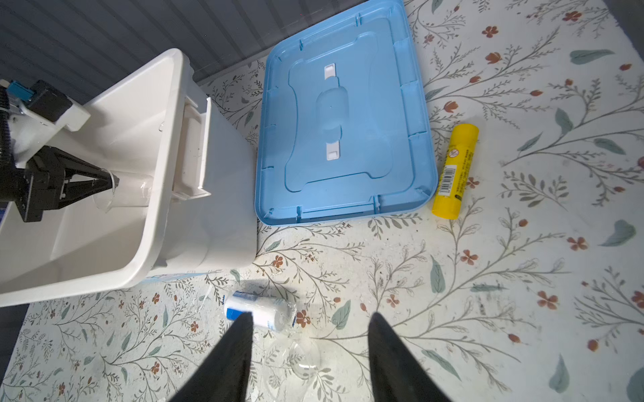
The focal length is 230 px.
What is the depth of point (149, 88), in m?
0.283
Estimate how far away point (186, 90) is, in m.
0.229
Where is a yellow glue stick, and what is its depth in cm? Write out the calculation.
Position in the image: (454, 176)
Edge pixels: (444, 217), (468, 123)
Apparent size = √((468 - 444)² + (217 - 123)²) = 97 px
Physical size ≈ 10.0 cm
Depth = focal length × physical size / apparent size = 230 × 10.0 / 97 = 23.7 cm
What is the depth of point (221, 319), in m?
0.323
